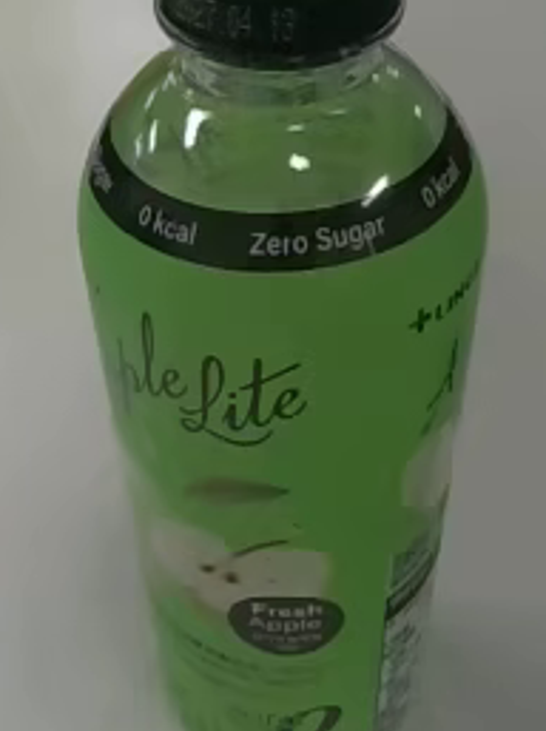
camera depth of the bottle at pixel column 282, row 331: 15.2 centimeters.
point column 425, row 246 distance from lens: 15.3 centimeters.
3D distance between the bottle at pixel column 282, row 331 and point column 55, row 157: 31.1 centimeters.
